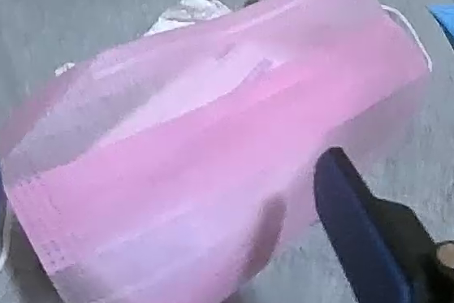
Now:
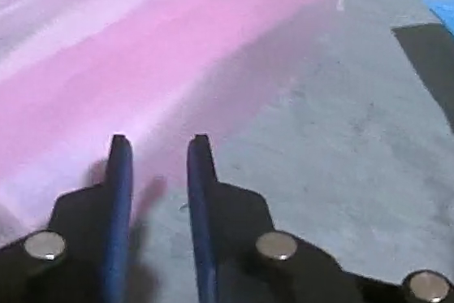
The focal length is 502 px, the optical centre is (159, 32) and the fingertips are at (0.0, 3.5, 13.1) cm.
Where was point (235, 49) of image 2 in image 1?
[341, 123]
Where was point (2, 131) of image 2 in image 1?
[112, 199]
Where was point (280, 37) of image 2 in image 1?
[380, 110]
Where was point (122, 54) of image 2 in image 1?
[234, 124]
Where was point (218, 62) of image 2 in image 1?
[324, 134]
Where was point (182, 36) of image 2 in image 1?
[291, 108]
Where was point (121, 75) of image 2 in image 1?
[234, 145]
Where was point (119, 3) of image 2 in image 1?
[228, 72]
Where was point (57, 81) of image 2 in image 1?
[170, 149]
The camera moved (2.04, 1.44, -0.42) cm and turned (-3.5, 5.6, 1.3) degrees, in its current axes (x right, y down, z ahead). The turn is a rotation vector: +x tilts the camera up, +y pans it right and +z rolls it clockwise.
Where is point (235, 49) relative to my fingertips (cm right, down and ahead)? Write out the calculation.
Match in image 1: (341, 123)
Lens distortion: too large to triangulate
Depth by eye ≈ 17.3 cm
Right of the camera = (x - centre x) * depth / focal length = (235 - 159) * 17.3 / 502 = 2.6 cm
Down from the camera = (y - centre y) * depth / focal length = (49 - 32) * 17.3 / 502 = 0.6 cm
Offset = (right, down, depth) - fingertips = (2.6, 0.6, 17.3) - (0.0, 3.5, 13.1) = (2.6, -2.9, 4.2) cm
Would the fingertips close on that exact spot? no
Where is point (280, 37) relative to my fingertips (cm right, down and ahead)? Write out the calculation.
Match in image 1: (380, 110)
Lens distortion: too large to triangulate
Depth by eye ≈ 19.2 cm
Right of the camera = (x - centre x) * depth / focal length = (280 - 159) * 19.2 / 502 = 4.6 cm
Down from the camera = (y - centre y) * depth / focal length = (37 - 32) * 19.2 / 502 = 0.2 cm
Offset = (right, down, depth) - fingertips = (4.6, 0.2, 19.2) - (0.0, 3.5, 13.1) = (4.6, -3.3, 6.1) cm
Would the fingertips close on that exact spot? no
